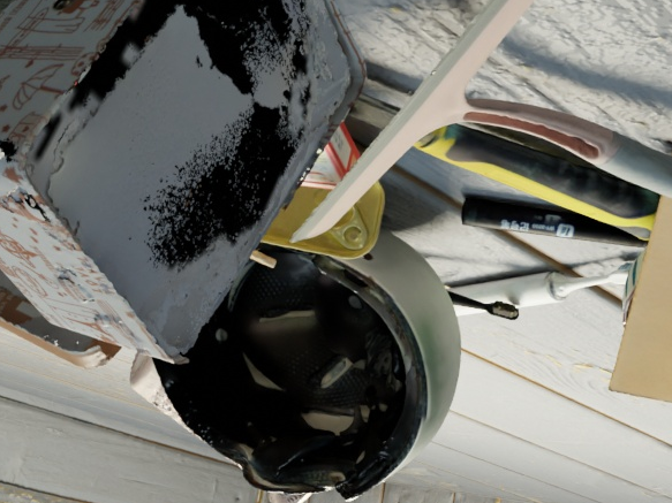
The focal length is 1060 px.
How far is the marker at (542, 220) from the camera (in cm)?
73.8
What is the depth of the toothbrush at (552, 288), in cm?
88.6
